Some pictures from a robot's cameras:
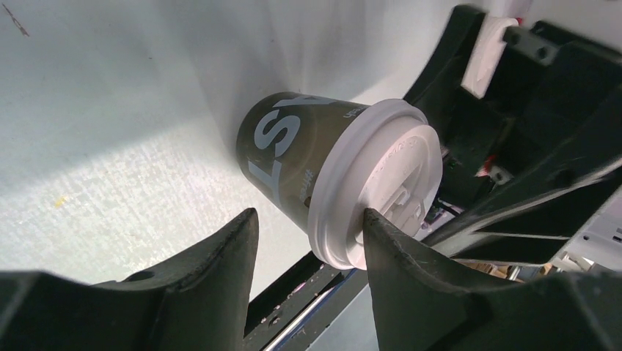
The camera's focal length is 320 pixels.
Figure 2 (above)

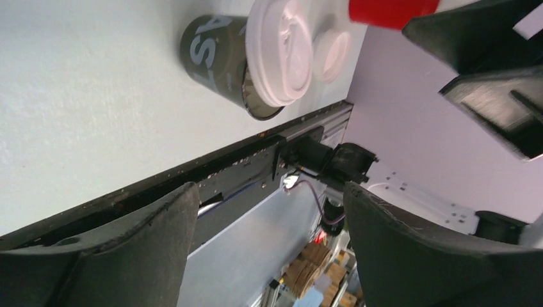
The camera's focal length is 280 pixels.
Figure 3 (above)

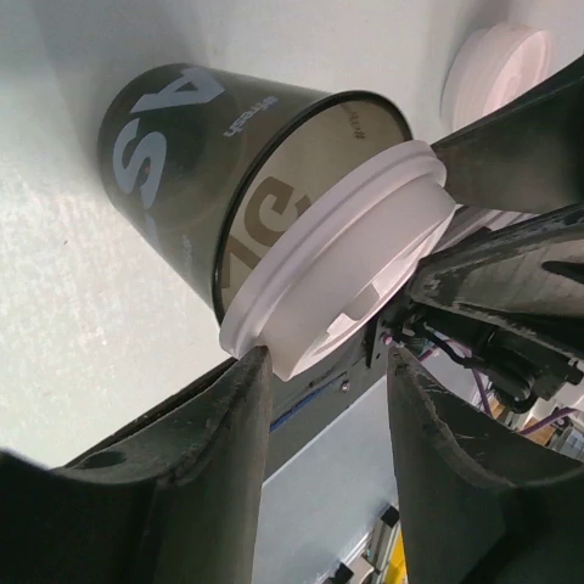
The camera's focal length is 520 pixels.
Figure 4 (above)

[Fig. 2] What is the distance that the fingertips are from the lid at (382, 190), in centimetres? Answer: approx. 3.6 centimeters
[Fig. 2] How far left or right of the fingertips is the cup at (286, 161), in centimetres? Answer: left by 1.1 centimeters
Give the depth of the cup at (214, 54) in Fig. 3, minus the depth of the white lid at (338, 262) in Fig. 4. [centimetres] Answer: 9.1 centimeters
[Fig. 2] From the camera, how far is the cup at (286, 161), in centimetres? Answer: approx. 15.4 centimeters
